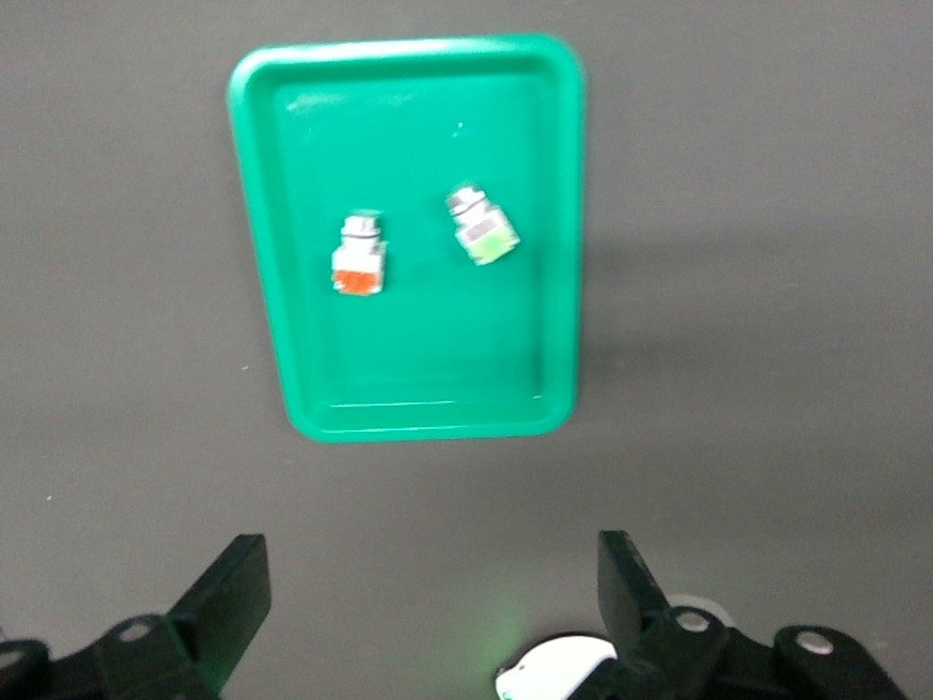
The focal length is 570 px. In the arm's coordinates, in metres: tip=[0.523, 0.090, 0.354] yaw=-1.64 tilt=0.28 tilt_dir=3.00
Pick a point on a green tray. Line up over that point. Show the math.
Green tray: pixel (424, 366)
Going straight down, the gripper lands at: (466, 281)
Gap right in the picture ~ -0.041 m
Gap up in the picture ~ -0.081 m
Picture right, in the arm's axes = (cos(yaw), sin(yaw)) = (cos(-1.64), sin(-1.64)) = (-0.069, -0.998)
Picture up, in the arm's axes = (-sin(yaw), cos(yaw)) = (0.998, -0.069)
Move = gap right * picture right + gap up * picture up = -0.041 * (-0.069, -0.998) + (-0.081) * (0.998, -0.069) = (-0.078, 0.047) m
New position = tip + move = (0.523, 0.090) + (-0.078, 0.047) = (0.445, 0.137) m
Distance to move = sqrt((-0.078)**2 + 0.047**2) = 0.091 m
Lined up already (within 0.02 m)? 0.091 >= 0.02, so no
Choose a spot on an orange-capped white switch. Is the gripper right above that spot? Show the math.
Orange-capped white switch: pixel (357, 255)
Going straight down, the gripper lands at: (466, 281)
Gap right in the picture ~ -0.088 m
Gap up in the picture ~ 0.030 m
Picture right, in the arm's axes = (cos(yaw), sin(yaw)) = (cos(-1.64), sin(-1.64)) = (-0.069, -0.998)
Picture up, in the arm's axes = (-sin(yaw), cos(yaw)) = (0.998, -0.069)
Move = gap right * picture right + gap up * picture up = -0.088 * (-0.069, -0.998) + 0.030 * (0.998, -0.069) = (0.036, 0.086) m
New position = tip + move = (0.523, 0.090) + (0.036, 0.086) = (0.559, 0.176) m
Distance to move = sqrt(0.036**2 + 0.086**2) = 0.093 m
Lined up (within 0.02 m)? 0.093 >= 0.02, so no
